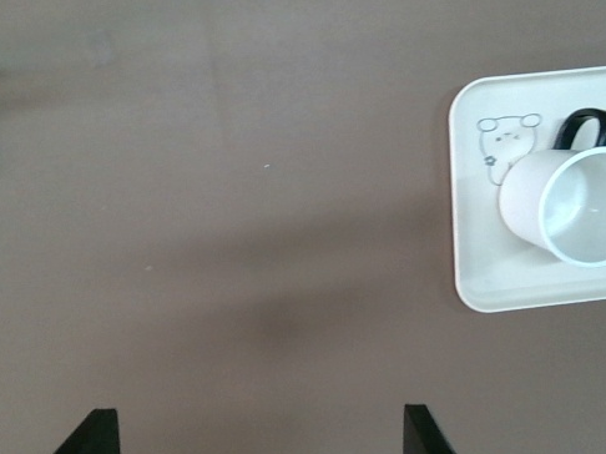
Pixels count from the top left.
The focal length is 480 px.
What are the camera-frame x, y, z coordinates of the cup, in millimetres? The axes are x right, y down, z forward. (278, -28, 462)
